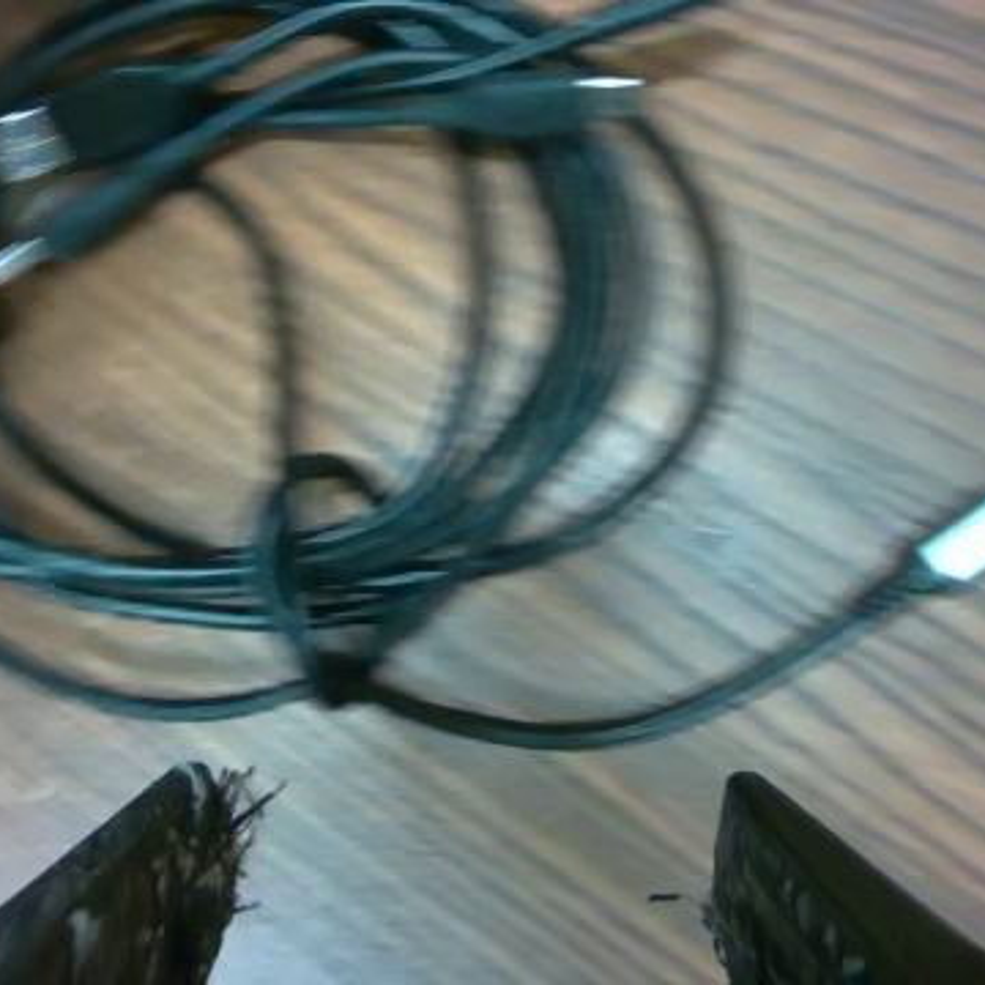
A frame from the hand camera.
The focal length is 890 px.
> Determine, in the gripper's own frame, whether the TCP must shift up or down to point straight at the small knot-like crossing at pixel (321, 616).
Down.
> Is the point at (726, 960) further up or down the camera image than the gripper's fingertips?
Down.
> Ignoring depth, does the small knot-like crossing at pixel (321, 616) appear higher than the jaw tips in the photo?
Yes.
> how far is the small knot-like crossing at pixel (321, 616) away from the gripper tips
8.6 cm.
